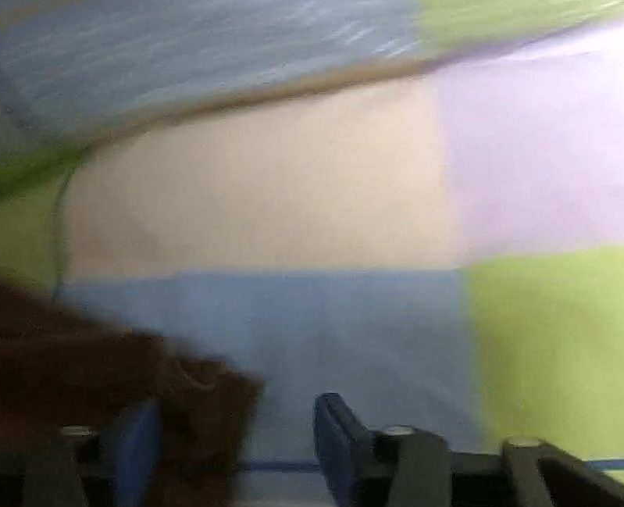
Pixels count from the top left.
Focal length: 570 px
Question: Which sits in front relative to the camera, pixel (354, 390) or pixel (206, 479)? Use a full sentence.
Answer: Weighing pixel (354, 390) against pixel (206, 479) for camera distance, the nearer is pixel (206, 479).

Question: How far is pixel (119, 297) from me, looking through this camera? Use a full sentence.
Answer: From the lens, pixel (119, 297) is about 18.5 centimeters away.

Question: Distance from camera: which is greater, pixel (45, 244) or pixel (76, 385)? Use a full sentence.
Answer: Of the two, pixel (45, 244) and pixel (76, 385), the farther is pixel (45, 244).

